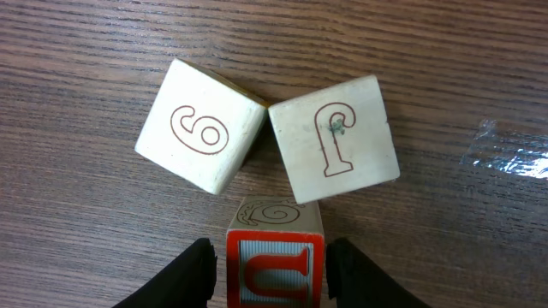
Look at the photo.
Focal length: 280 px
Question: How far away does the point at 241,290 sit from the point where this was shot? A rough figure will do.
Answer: about 8 cm

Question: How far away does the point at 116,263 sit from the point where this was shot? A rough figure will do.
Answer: about 13 cm

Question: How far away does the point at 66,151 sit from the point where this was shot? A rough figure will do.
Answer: about 12 cm

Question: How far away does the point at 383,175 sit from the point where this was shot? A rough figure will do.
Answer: about 8 cm

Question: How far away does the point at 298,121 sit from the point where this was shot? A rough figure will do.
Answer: about 8 cm

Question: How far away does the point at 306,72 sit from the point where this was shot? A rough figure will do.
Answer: about 10 cm

